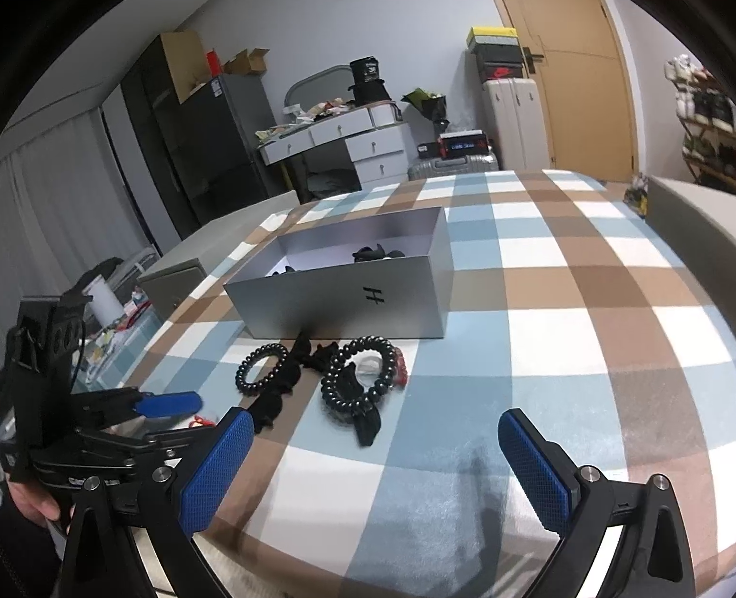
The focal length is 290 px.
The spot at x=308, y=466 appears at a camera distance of 0.144 m.
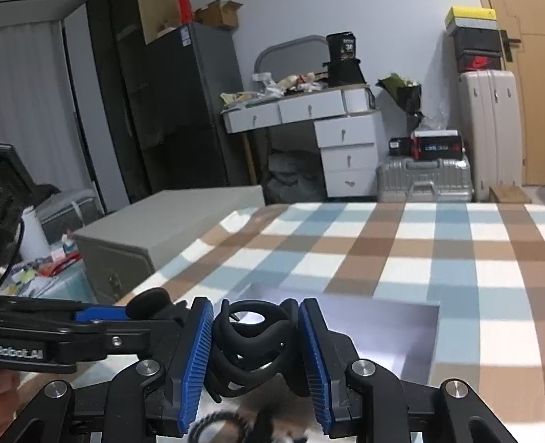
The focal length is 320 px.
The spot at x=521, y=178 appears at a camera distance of 1.243 m.
